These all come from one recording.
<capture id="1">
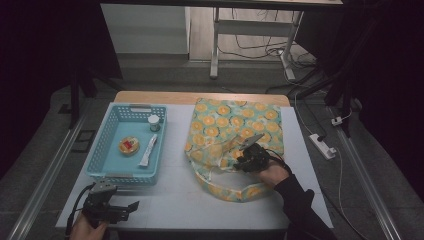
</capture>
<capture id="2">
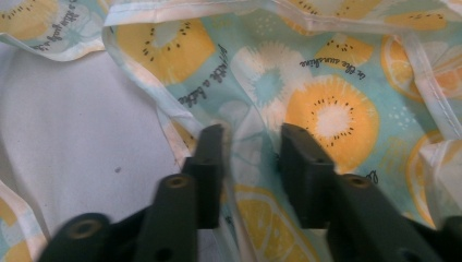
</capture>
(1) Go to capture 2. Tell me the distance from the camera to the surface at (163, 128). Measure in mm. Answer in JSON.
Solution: {"result_mm": 97}
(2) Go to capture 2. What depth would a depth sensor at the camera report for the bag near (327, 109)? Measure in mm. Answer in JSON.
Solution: {"result_mm": 101}
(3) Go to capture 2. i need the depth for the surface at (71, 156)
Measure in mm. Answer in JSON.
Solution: {"result_mm": 114}
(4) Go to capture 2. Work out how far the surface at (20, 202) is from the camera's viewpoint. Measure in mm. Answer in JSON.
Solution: {"result_mm": 109}
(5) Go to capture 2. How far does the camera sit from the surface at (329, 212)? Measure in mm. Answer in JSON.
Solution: {"result_mm": 73}
